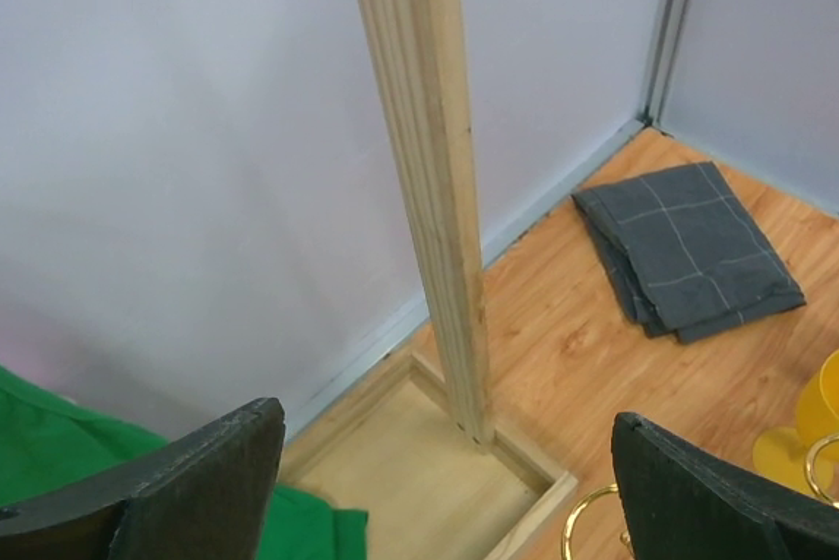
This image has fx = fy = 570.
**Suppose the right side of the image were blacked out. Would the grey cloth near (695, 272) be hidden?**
Yes

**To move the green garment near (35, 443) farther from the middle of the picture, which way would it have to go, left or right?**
Left

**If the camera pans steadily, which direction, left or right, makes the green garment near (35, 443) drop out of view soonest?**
Right

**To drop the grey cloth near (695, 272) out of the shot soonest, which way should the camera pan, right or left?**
Left

